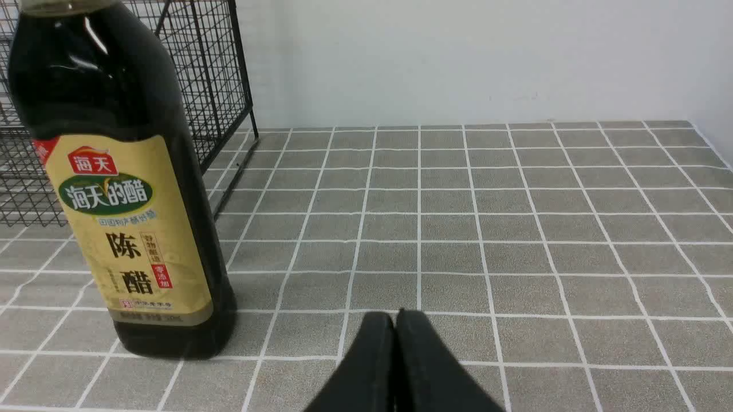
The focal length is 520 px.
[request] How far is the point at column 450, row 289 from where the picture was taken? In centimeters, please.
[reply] Approx. 35.7 centimeters
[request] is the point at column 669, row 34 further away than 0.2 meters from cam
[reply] Yes
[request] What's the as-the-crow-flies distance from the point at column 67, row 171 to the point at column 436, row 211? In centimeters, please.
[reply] Approx. 27.7 centimeters
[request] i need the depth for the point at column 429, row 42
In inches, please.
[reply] Approx. 20.8 inches
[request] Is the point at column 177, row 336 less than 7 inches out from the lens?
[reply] No
